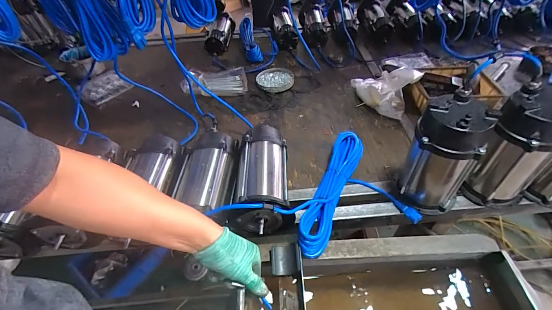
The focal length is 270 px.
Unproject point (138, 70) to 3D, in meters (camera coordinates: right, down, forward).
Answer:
(-0.547, -0.338, 1.091)

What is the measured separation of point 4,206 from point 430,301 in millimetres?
809

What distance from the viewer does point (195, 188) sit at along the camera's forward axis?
1.923ft

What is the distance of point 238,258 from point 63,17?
66.4cm

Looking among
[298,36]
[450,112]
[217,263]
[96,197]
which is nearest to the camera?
[96,197]

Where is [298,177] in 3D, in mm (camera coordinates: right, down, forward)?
(61, 61, 740)

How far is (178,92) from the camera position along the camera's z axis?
1.029 m

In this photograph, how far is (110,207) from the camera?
0.375 m

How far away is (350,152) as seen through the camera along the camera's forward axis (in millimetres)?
728

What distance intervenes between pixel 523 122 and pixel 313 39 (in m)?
0.851

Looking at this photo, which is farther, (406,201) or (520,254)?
(520,254)

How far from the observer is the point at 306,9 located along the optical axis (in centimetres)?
120.9

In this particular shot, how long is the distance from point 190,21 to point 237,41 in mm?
611

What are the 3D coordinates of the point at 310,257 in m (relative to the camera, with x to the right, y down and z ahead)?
(0.073, 0.214, 0.574)

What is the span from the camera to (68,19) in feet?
2.036

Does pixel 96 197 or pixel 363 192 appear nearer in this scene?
pixel 96 197

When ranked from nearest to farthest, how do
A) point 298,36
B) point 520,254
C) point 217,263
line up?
point 217,263 < point 298,36 < point 520,254

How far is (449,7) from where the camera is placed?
123.0 cm

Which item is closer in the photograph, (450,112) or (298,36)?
(450,112)

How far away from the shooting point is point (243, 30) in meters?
1.280

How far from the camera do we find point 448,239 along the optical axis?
60.3 cm

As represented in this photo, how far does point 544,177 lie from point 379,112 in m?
0.417

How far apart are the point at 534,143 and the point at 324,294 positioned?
0.547 meters
